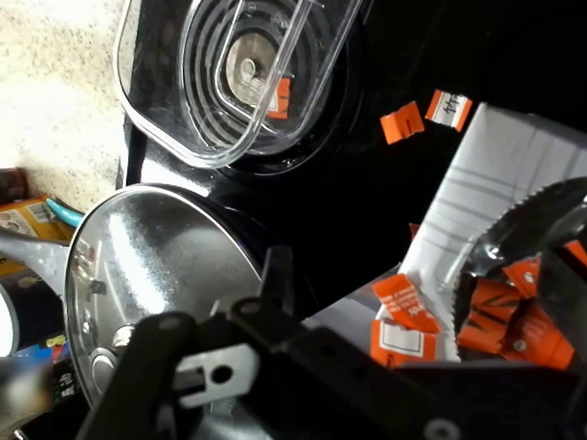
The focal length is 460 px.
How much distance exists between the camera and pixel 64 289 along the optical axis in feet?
1.453

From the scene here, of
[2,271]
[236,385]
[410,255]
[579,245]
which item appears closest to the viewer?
[236,385]

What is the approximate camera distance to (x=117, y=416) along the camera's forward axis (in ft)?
0.274

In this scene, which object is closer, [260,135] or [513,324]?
[513,324]

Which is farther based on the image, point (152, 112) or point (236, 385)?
point (152, 112)

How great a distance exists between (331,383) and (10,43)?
776mm

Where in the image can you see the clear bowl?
(206, 158)

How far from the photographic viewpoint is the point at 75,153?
0.626m

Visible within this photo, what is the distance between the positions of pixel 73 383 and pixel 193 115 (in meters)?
0.412

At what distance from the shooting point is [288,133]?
346 mm

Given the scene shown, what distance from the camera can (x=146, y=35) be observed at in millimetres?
431

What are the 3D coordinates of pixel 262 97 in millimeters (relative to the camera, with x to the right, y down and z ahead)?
(-17, -70, 263)

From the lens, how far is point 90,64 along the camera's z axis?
0.579m

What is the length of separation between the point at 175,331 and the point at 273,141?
26.5 centimetres

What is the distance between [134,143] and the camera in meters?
0.473

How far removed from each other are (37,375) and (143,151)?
33.2cm

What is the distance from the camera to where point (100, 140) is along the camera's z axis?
23.24 inches

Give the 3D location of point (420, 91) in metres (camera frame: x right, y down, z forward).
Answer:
(0.085, -0.087, 0.301)
